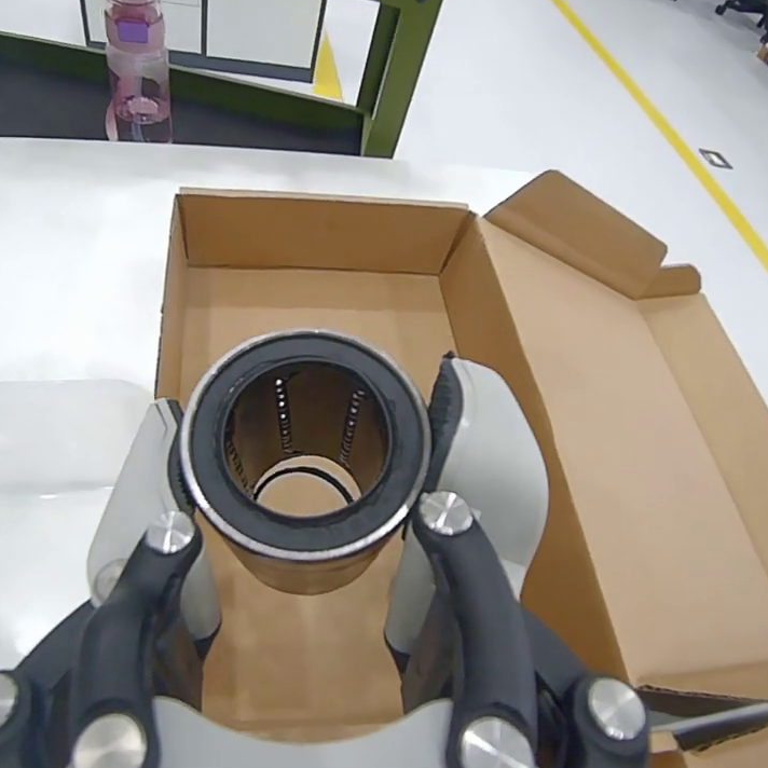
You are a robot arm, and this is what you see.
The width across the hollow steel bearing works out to 5 cm.
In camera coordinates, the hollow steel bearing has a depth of 10 cm.
